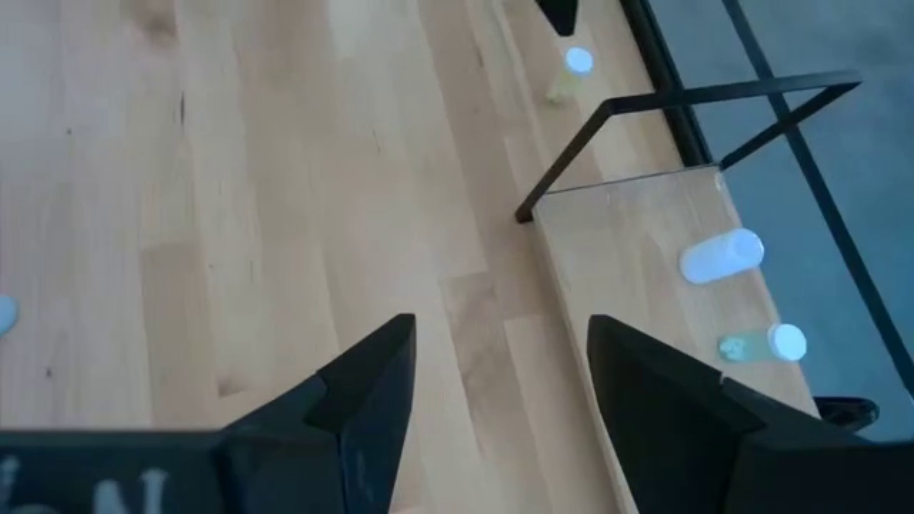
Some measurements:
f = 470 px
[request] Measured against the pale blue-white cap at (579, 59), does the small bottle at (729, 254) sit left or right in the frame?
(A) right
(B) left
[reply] (A)
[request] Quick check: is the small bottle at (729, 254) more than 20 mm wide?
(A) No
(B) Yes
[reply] (B)
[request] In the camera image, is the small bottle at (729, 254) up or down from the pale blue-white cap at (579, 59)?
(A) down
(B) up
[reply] (A)
